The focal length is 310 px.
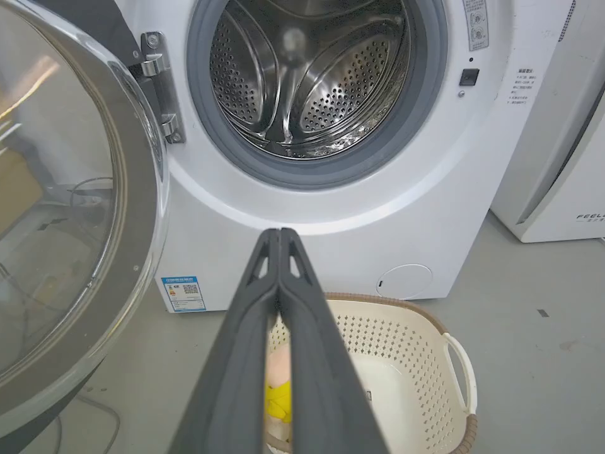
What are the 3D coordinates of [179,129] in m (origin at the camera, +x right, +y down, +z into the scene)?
(-0.175, -0.138, 0.421)

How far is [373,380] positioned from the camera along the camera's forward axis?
567 mm

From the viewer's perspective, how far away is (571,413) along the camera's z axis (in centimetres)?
53.2

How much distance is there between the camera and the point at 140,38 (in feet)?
1.15

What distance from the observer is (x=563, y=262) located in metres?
0.81

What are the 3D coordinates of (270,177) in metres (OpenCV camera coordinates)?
(-0.053, -0.079, 0.488)

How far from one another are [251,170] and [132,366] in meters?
0.46

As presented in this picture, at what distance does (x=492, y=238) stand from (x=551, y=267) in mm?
153

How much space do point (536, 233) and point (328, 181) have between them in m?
0.68

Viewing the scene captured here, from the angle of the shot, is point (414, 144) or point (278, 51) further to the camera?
point (278, 51)

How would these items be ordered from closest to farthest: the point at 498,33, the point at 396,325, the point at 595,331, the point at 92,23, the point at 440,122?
the point at 92,23, the point at 498,33, the point at 440,122, the point at 396,325, the point at 595,331

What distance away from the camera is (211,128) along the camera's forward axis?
0.43m

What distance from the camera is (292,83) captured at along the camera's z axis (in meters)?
0.74

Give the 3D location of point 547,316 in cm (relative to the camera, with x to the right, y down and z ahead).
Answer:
(54.0, 19.9, 68.9)

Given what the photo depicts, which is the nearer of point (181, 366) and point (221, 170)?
point (221, 170)

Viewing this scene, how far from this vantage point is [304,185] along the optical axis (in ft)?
1.65

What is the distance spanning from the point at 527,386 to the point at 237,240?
595mm

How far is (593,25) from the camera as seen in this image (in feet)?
1.91

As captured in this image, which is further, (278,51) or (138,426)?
(278,51)

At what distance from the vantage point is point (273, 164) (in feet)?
1.61

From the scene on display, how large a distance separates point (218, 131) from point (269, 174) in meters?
0.10

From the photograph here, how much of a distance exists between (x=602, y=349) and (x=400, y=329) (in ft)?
1.49

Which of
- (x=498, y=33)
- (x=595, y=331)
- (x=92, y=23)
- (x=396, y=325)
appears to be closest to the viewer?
(x=92, y=23)
